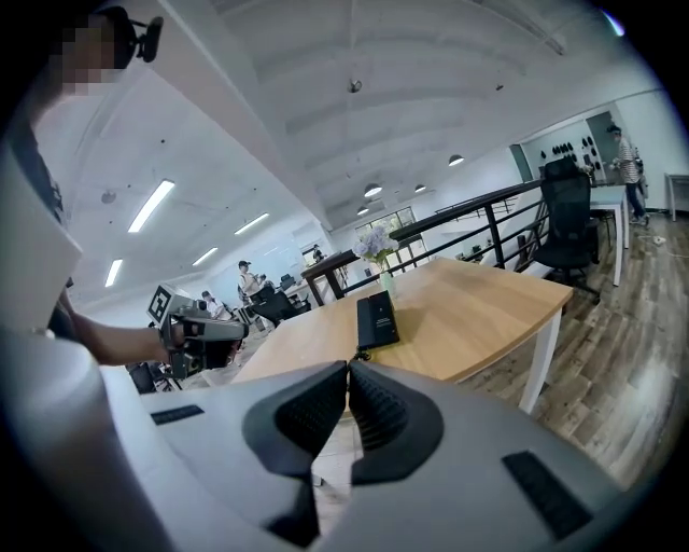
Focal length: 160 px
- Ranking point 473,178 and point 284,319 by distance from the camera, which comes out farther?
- point 473,178
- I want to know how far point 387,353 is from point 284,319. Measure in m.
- 1.85 meters
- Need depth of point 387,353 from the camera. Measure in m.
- 0.41 meters
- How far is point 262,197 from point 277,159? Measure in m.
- 3.12 meters
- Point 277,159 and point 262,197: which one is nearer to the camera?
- point 277,159
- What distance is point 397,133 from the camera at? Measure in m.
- 3.23 meters
